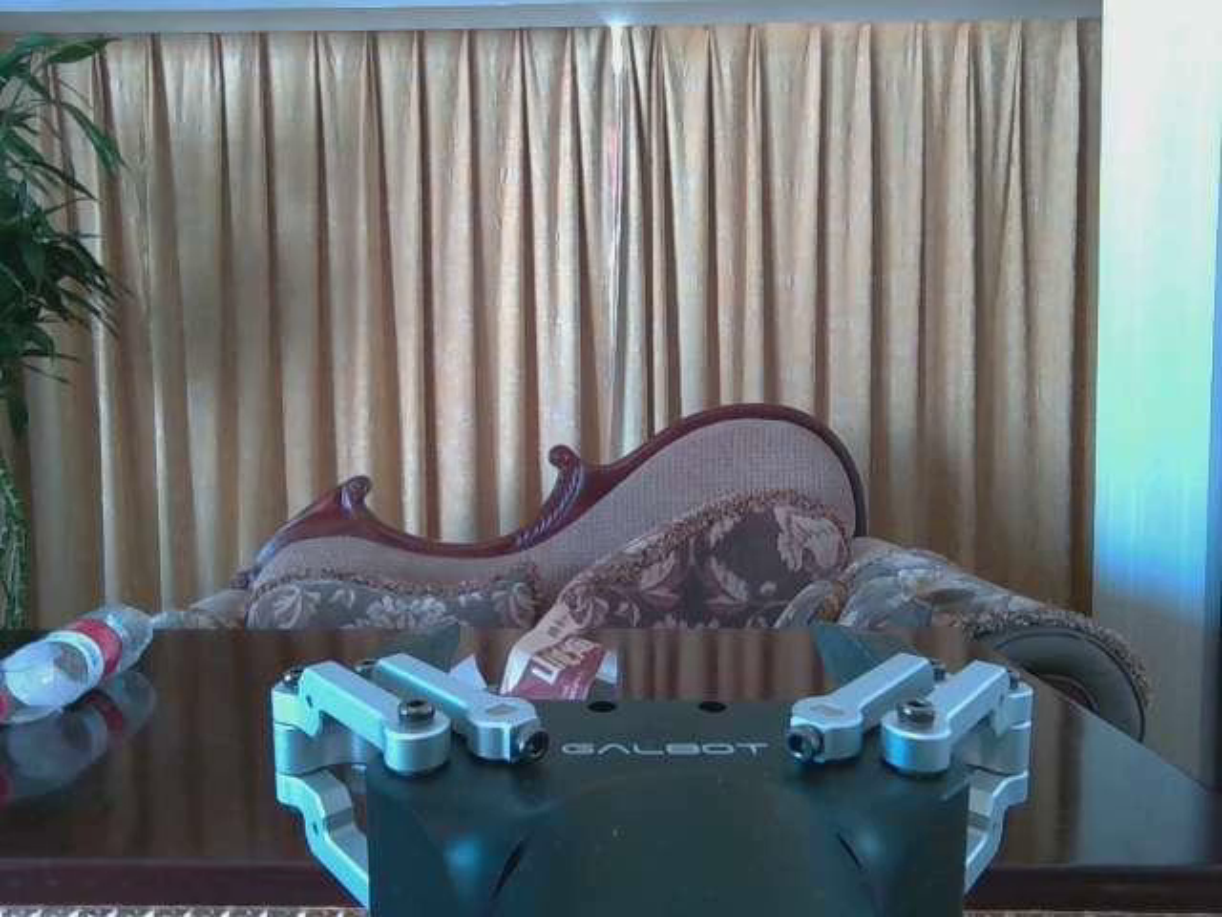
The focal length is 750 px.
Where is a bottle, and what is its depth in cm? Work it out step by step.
Pixel: (52, 669)
Opposite edges: (56, 632), (85, 692)
Size in pixels = √((85 - 56)² + (692 - 632)²) = 67 px
Real size ≈ 5.7 cm
Distance from the camera = focal length × real size / size in pixels = 750 × 5.7 / 67 = 63.8 cm
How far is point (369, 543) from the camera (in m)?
2.00
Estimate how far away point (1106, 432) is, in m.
2.09
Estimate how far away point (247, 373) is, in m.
2.56
